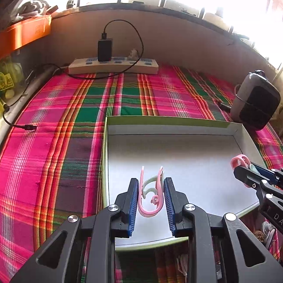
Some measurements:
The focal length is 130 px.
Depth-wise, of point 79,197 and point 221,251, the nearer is point 221,251.
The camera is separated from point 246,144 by 19.4 cm.
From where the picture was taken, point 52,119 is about 19.8 cm away.
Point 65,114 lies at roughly 20.9 cm from the camera.
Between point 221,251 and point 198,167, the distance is 13.8 cm.
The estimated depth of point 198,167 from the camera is 17.5 cm.
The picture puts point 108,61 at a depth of 32.5 cm.
